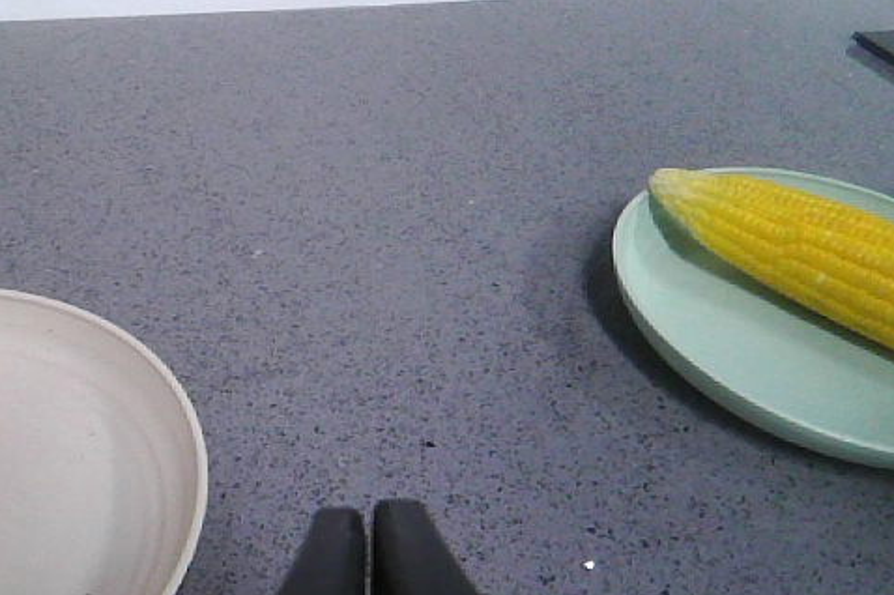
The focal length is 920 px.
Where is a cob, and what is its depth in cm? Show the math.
Pixel: (881, 279)
Endpoints: (806, 305), (852, 207)
Size in the image = sqrt((852 - 806)**2 + (305 - 207)**2) = 108 px
Actual size ~ 4.7 cm
Depth = focal length * actual size / size in the image = 920 * 4.7 / 108 = 40.0 cm
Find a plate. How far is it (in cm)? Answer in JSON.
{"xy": [83, 522], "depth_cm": 28.6}
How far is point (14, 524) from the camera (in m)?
0.284
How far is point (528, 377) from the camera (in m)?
0.367
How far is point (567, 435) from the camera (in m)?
0.345
